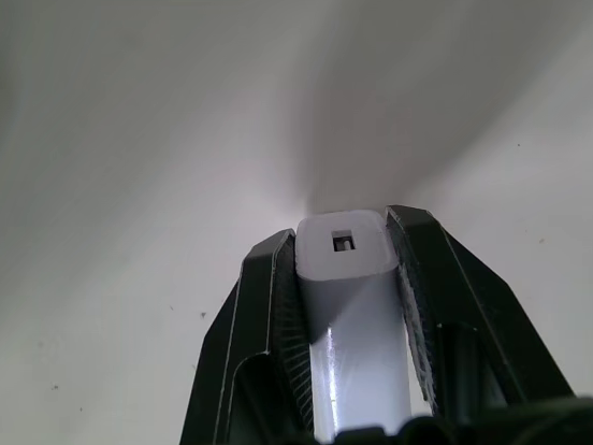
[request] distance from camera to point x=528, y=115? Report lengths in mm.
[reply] 96 mm.
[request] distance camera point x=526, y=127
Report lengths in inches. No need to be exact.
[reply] 4 in.
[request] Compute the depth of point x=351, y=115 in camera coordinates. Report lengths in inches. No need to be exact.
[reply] 4 in.
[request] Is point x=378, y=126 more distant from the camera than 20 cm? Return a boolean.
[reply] False
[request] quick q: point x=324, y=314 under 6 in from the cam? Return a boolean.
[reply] True
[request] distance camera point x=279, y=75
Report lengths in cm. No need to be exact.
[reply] 10 cm.
